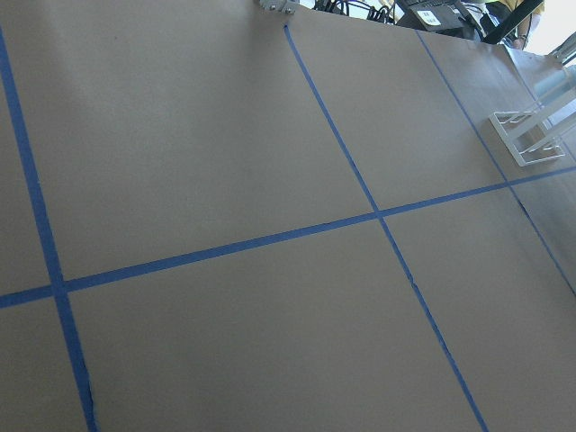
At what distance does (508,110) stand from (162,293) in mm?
945

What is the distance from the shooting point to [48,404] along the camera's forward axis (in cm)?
30.3

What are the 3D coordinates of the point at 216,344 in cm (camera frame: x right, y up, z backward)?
(-6.6, -11.6, -38.6)

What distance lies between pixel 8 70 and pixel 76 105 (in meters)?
0.068

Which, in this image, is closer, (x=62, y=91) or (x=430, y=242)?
(x=62, y=91)

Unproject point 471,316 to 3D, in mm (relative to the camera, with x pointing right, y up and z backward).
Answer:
(255, -137, -584)

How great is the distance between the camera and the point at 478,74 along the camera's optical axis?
3.289 ft

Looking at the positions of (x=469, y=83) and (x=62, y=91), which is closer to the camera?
(x=62, y=91)

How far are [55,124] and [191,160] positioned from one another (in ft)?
0.443

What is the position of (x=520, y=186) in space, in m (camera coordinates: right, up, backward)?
(0.469, 0.064, -0.844)

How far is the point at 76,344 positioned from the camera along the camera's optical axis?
0.330 meters

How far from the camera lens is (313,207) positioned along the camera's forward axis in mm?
527

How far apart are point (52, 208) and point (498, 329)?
58.5cm

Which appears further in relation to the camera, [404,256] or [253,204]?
[404,256]

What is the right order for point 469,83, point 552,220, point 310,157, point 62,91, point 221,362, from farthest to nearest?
point 469,83, point 552,220, point 310,157, point 62,91, point 221,362

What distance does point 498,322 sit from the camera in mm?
608

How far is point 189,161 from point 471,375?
1.435 feet

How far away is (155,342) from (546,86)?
90.3 cm

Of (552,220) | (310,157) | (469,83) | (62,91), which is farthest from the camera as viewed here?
(469,83)

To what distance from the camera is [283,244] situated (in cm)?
47.6

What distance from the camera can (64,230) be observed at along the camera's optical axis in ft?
1.194

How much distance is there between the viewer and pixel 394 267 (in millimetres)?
551

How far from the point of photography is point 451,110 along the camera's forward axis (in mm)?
840
